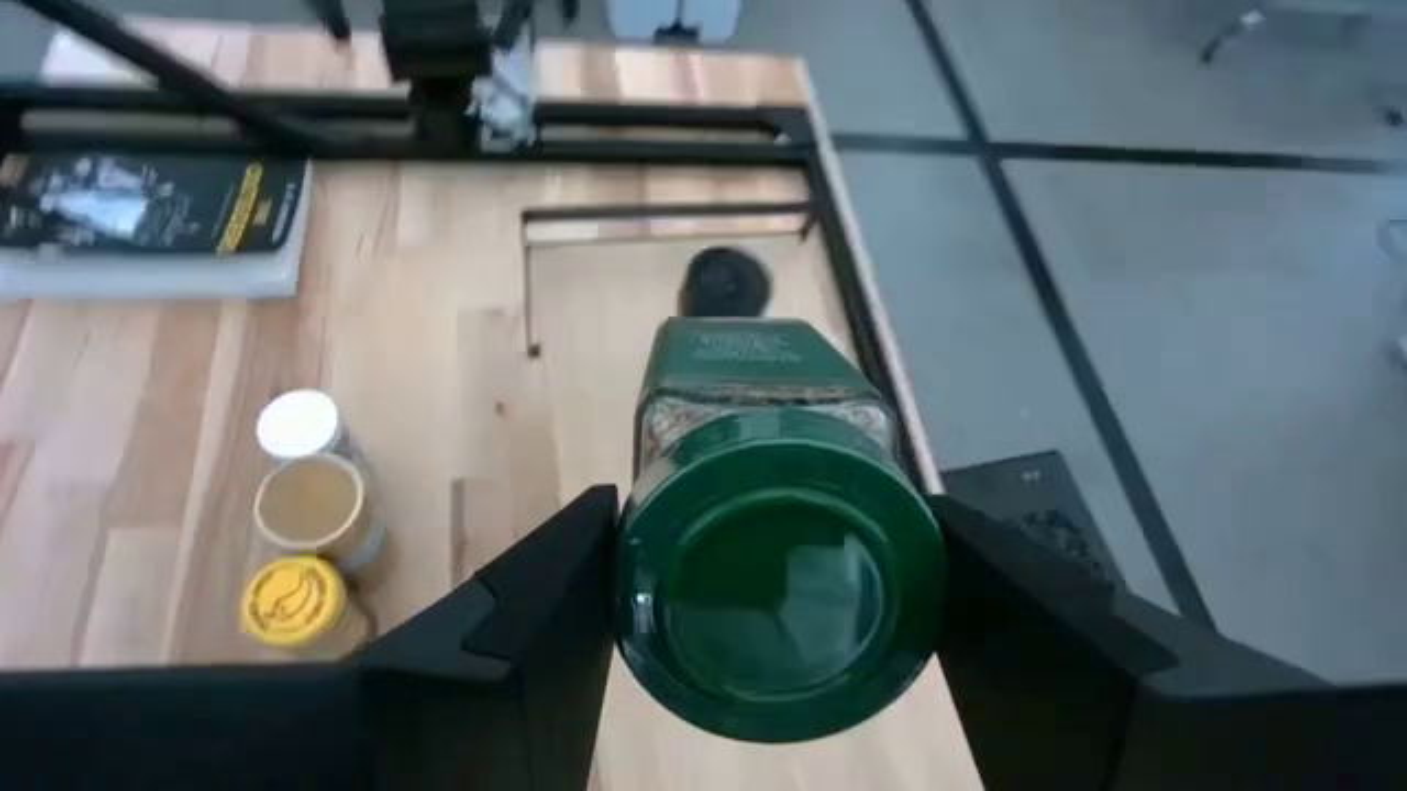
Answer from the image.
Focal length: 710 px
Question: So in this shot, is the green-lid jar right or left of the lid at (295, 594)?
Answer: right

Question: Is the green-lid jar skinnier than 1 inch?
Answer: no

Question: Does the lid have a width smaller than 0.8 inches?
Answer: no

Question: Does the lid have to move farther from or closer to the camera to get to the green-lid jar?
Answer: closer

